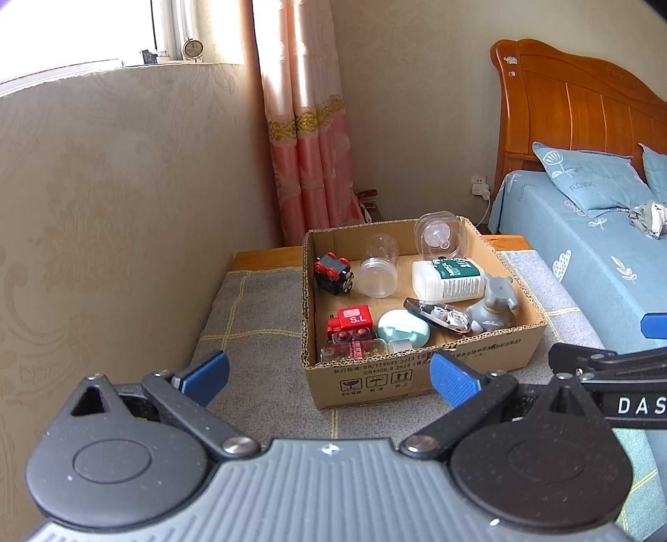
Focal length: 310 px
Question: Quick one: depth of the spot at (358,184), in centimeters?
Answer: 145.2 centimeters

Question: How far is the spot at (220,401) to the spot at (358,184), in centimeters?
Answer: 130.5 centimeters

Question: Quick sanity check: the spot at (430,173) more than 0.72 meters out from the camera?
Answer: yes

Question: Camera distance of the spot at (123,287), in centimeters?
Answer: 26.5 centimeters

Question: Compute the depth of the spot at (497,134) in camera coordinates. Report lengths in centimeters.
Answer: 122.5 centimeters

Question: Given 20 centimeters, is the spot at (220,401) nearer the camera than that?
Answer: no

